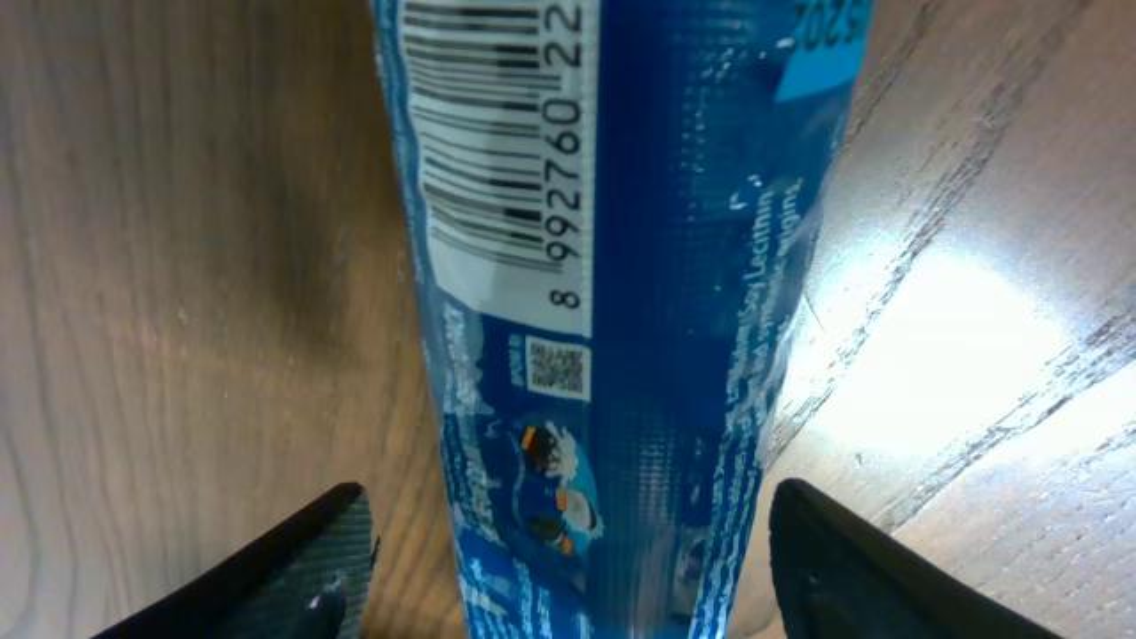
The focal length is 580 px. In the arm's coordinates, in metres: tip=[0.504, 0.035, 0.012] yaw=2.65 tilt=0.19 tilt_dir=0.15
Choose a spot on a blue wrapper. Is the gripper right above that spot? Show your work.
Blue wrapper: pixel (616, 126)
Going straight down, the gripper lands at: (561, 528)
Gap right in the picture ≈ 0.008 m
Gap up in the picture ≈ 0.070 m
Picture right, in the arm's axes = (cos(yaw), sin(yaw)) = (cos(2.65), sin(2.65)) = (-0.882, 0.472)
Picture up, in the arm's axes = (-sin(yaw), cos(yaw)) = (-0.472, -0.882)
Move = gap right * picture right + gap up * picture up = 0.008 * (-0.882, 0.472) + 0.070 * (-0.472, -0.882) = (-0.040, -0.058) m
New position = tip + move = (0.504, 0.035) + (-0.040, -0.058) = (0.464, -0.023) m
Distance to move = sqrt((-0.040)^2 + (-0.058)^2) = 0.070 m
Lined up (within 0.02 m)? 0.070 >= 0.02, so no
